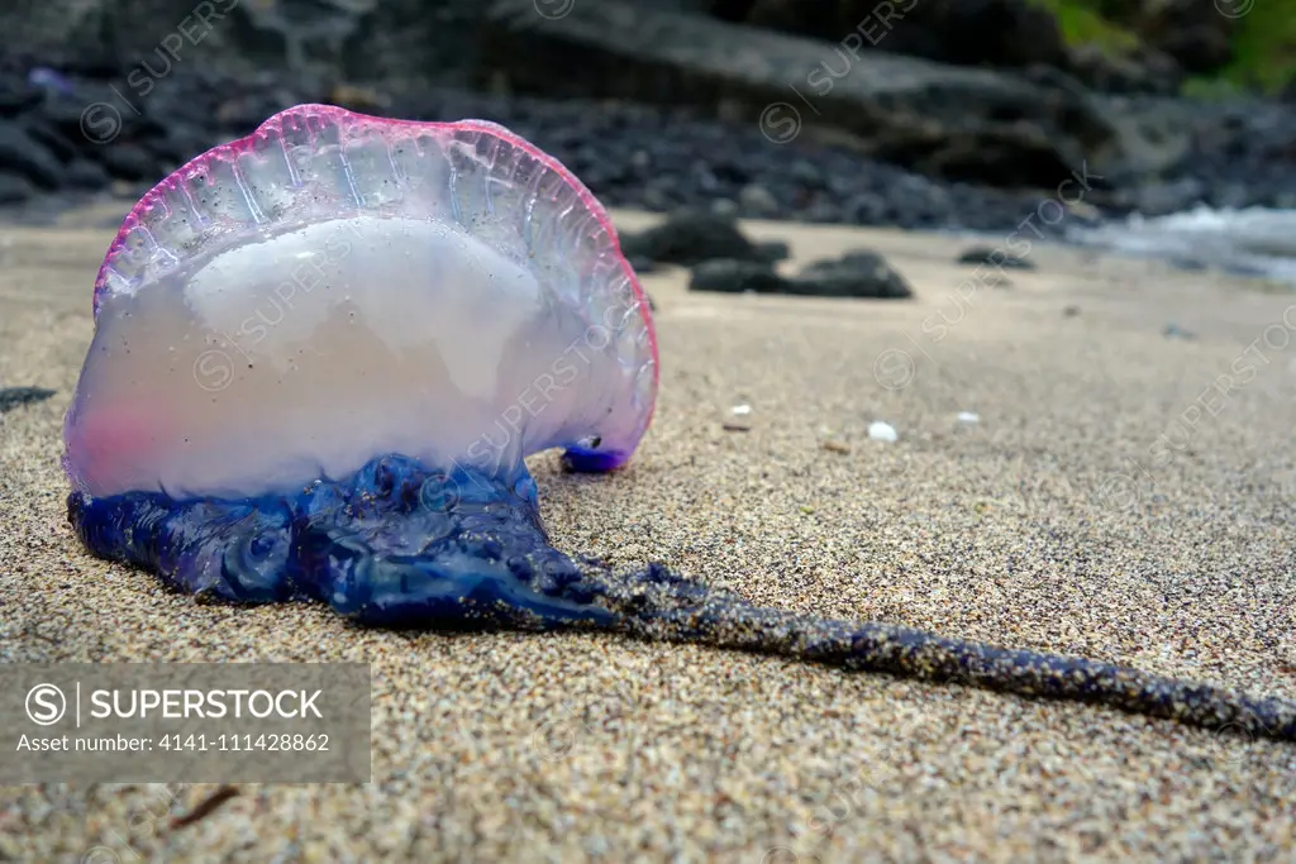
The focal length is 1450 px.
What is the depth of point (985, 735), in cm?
44.2
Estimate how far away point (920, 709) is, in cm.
45.0
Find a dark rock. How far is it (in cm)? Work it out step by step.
Pixel: (694, 240)
Edges: (622, 239), (786, 247)
Apparent span = sqrt((786 - 622)**2 + (247 - 239)**2) = 164 px
True span ~ 13.0 cm
Distance = focal length * true span / apparent span = 1450 * 13.0 / 164 = 114.9 cm
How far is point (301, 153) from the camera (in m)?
0.518
